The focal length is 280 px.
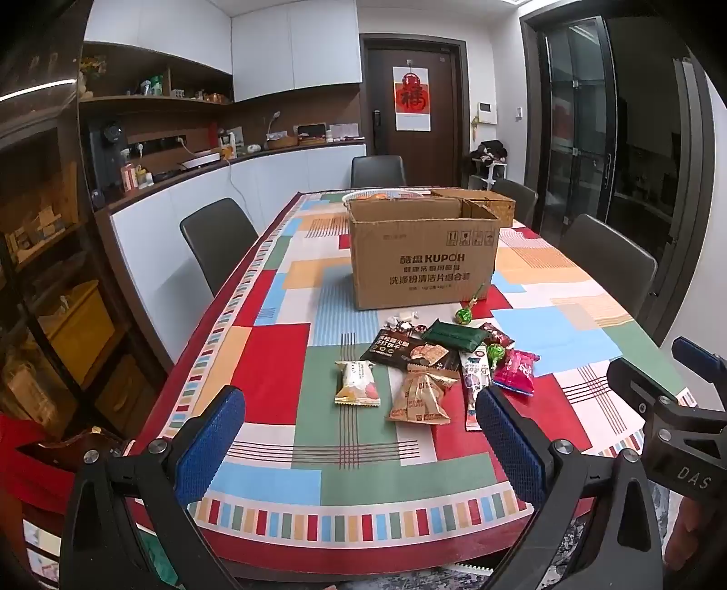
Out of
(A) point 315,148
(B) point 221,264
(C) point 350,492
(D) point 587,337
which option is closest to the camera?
(C) point 350,492

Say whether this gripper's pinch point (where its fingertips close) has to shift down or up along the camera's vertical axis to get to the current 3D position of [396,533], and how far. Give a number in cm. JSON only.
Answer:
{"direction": "down", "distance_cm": 16.3}

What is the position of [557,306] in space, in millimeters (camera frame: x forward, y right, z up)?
(438, 376, 5)

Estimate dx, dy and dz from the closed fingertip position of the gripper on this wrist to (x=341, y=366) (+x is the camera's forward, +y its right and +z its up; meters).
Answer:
(0.206, -0.022, -0.035)

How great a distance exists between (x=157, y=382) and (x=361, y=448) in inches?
48.72

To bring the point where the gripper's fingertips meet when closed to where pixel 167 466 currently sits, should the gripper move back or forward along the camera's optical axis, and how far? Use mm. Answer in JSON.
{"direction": "back", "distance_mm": 74}

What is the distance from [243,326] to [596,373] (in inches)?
22.52

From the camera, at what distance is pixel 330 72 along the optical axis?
1534 mm

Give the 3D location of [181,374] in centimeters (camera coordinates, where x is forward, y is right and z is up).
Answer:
(35.2, -27.0, -9.9)

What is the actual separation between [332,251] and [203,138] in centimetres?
208.1

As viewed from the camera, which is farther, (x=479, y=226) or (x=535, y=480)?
(x=479, y=226)

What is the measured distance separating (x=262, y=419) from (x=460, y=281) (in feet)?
1.170

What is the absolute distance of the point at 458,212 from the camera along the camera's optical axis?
50.8 cm

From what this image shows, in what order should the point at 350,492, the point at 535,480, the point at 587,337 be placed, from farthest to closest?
the point at 587,337 → the point at 350,492 → the point at 535,480

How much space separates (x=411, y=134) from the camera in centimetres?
225.2

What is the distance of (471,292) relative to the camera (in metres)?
0.451

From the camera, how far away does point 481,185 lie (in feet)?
7.175

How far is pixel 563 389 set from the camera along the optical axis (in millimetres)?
289

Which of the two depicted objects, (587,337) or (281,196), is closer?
(587,337)

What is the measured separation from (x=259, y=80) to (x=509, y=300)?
7.544 ft

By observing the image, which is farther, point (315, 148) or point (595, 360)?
point (315, 148)

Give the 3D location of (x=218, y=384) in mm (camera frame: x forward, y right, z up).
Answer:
(336, -193, -103)

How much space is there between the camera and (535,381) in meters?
0.308

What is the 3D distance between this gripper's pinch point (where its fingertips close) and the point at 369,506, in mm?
168

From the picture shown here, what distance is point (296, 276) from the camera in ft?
1.888

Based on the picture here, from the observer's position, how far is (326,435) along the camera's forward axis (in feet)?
0.913

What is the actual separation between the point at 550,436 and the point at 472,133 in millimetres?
2685
